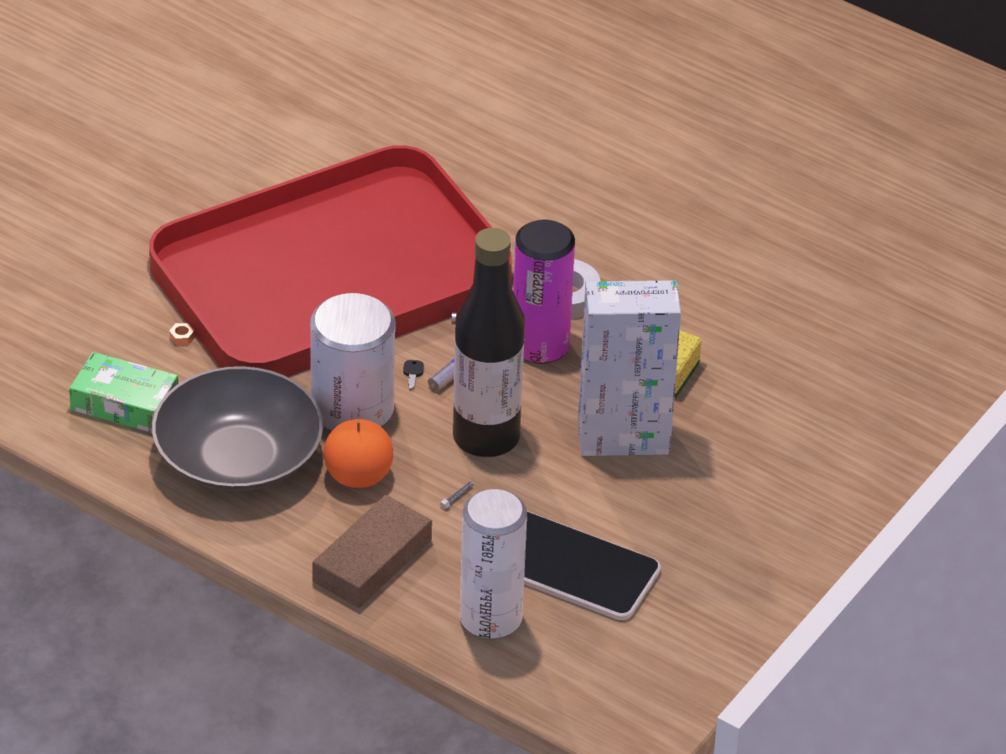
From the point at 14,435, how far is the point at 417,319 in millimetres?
383

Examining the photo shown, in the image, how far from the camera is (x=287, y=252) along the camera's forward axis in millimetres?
3767

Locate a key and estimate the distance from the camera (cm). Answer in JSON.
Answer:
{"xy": [412, 371], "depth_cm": 365.6}

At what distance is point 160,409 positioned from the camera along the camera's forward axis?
3566 mm

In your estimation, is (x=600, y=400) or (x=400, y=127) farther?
(x=400, y=127)

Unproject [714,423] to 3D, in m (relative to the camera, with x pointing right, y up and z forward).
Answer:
(0.189, -0.041, 3.623)

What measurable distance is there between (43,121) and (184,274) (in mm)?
262

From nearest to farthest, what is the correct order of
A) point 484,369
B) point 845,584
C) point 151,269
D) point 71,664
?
point 845,584, point 484,369, point 151,269, point 71,664

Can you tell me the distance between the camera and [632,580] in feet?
11.38

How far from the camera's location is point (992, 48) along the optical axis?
3984mm

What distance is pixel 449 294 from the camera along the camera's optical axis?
369.7 centimetres

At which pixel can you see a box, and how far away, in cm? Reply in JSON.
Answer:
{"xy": [628, 367], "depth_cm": 351.5}

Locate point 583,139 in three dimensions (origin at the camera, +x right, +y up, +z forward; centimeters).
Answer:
(7.7, 22.8, 389.9)

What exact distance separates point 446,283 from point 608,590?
413mm

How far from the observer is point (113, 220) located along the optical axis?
379.7 centimetres

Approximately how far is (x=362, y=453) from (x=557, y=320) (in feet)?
0.79

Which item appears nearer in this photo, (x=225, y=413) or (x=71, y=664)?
(x=225, y=413)

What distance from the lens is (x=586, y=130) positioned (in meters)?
3.91

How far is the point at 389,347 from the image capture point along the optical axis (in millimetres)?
3547
